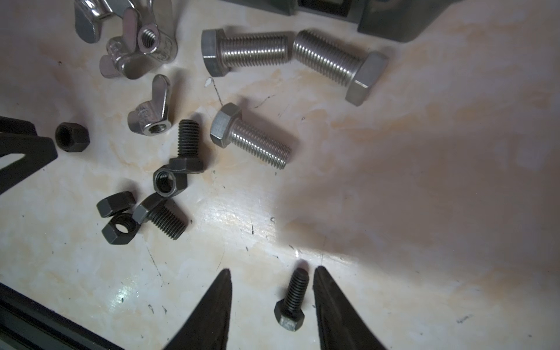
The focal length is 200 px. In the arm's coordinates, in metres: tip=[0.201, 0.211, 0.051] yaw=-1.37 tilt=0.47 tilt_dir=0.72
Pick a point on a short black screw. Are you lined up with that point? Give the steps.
Short black screw: pixel (292, 302)
Spot straight below the gripper: (291, 244)
Error right in the image: about 0.003 m
Error up in the image: about -0.033 m
Image right, in the arm's axes = (cos(yaw), sin(yaw)) = (cos(-1.37), sin(-1.37)) = (0.199, -0.980)
Image up, in the arm's axes = (-sin(yaw), cos(yaw)) = (0.980, 0.199)
Move = error right * image right + error up * image up = 0.003 * (0.199, -0.980) + (-0.033) * (0.980, 0.199) = (-0.032, -0.010) m
Target = tip + move = (0.201, 0.211) + (-0.032, -0.010) = (0.169, 0.201) m
Distance to move = sqrt((-0.032)^2 + (-0.010)^2) = 0.034 m
Lined up (within 0.02 m)? 0.034 >= 0.02, so no
